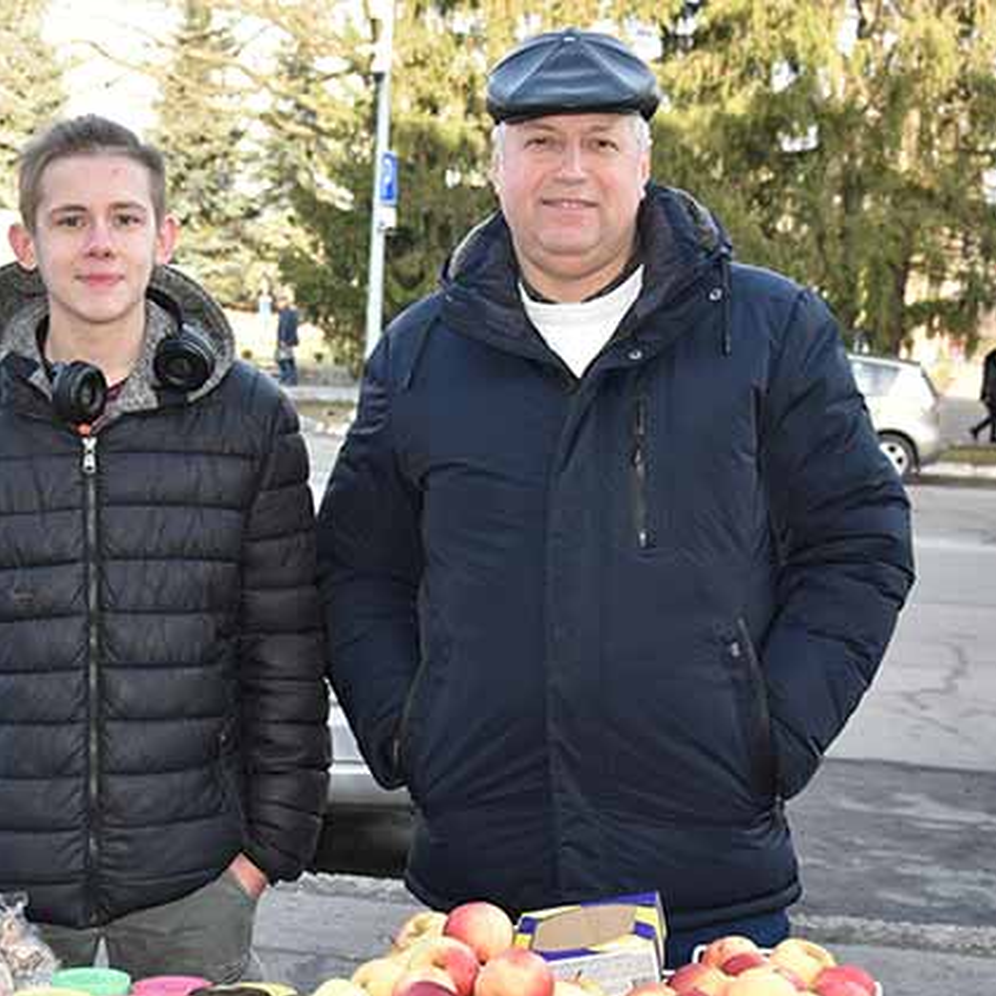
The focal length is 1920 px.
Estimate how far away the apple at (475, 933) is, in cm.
259.8
